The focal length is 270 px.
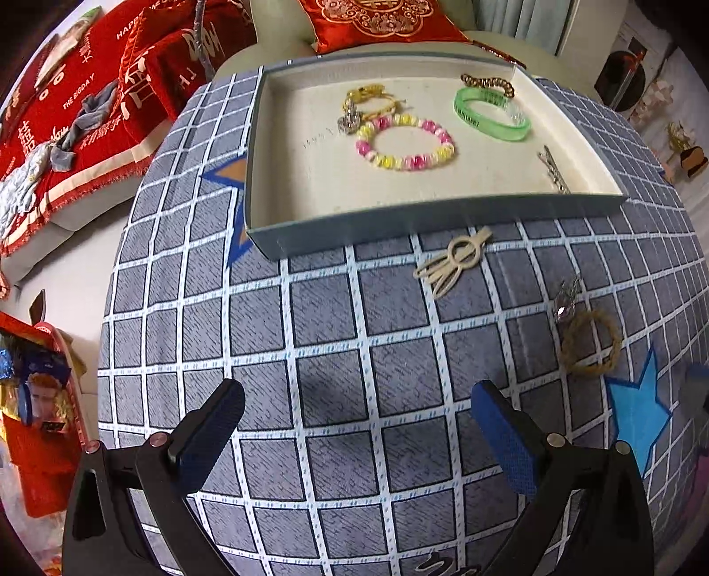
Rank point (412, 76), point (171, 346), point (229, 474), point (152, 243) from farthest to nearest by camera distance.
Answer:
point (412, 76) → point (152, 243) → point (171, 346) → point (229, 474)

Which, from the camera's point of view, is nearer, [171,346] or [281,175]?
[171,346]

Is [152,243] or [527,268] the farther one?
[152,243]

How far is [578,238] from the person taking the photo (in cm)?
15.4

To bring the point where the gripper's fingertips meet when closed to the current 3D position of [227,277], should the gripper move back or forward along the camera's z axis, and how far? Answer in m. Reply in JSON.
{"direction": "forward", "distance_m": 0.025}

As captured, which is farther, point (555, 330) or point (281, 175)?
point (281, 175)

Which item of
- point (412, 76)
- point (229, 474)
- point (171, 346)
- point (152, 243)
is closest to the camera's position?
point (229, 474)

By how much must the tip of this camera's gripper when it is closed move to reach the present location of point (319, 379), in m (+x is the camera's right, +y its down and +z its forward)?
(-0.019, 0.005, 0.005)

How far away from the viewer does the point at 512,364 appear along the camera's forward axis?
0.13 meters

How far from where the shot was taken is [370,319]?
0.472ft

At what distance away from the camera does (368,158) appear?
168 mm

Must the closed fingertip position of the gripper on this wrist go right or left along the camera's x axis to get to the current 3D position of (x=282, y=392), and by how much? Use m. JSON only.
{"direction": "left", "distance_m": 0.039}

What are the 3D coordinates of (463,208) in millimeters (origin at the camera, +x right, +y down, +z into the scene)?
(57, -51, 134)

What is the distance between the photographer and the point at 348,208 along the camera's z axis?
0.16m

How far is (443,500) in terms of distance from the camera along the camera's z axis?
0.11 metres

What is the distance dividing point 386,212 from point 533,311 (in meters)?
0.10

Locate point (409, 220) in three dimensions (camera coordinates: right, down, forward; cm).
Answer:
(2.8, -4.4, 14.0)

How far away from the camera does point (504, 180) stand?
165 millimetres

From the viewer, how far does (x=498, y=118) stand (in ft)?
0.62

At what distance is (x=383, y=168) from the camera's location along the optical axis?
0.558ft

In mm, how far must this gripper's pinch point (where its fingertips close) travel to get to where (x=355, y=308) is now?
36

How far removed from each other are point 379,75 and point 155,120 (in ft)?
2.18

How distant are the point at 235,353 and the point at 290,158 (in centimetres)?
14.1

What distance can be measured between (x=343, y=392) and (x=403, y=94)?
257 millimetres

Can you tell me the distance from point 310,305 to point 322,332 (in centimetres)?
1.7

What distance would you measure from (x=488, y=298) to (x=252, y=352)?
136 millimetres

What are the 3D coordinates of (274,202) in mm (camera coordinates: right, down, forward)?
(-54, -65, 164)
